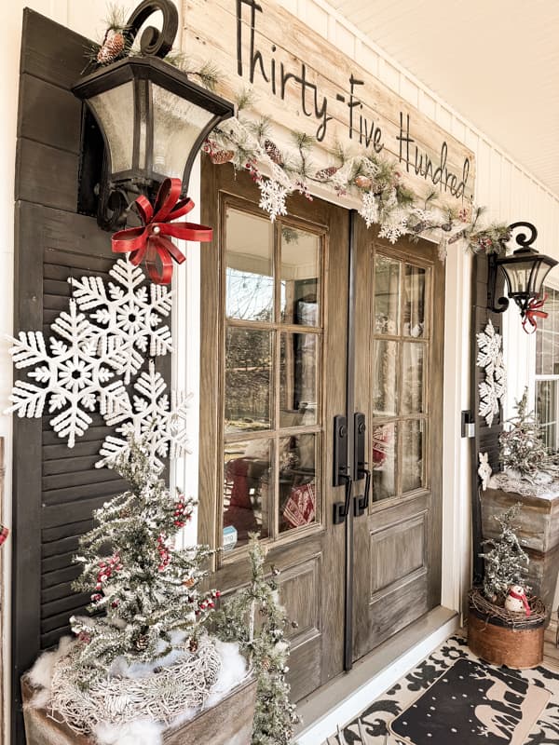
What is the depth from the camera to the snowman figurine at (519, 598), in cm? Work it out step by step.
Edge pixels: (517, 585), (517, 613)
Real size across the view ≈ 13.5 cm
Size in the image = 613 - 585 = 28 px
Focal length ≈ 520 px
Distance from the camera = focal length × real size / size in the image = 520 × 13.5 / 28 = 250.7 cm
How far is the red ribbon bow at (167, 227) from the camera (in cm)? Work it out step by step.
Edge pixels: (181, 182), (113, 252)
Real size across the view ≈ 21.1 cm
Size in the image = √((181 - 113)² + (252 - 182)²) = 98 px
Distance from the camera = focal length × real size / size in the image = 520 × 21.1 / 98 = 112.0 cm
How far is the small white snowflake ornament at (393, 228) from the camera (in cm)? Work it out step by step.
Edge pixels: (401, 210), (378, 237)
Real size across the view ≈ 14.8 cm
Size in the image = √((401 - 378)² + (237 - 210)²) = 35 px
Distance from the camera = focal length × real size / size in the image = 520 × 14.8 / 35 = 219.9 cm
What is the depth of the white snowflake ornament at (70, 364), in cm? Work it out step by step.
Edge pixels: (18, 333), (84, 434)
Real size across the view ≈ 28.8 cm
Size in the image = √((84 - 18)² + (434 - 333)²) = 121 px
Distance from the camera = focal length × real size / size in the image = 520 × 28.8 / 121 = 123.8 cm
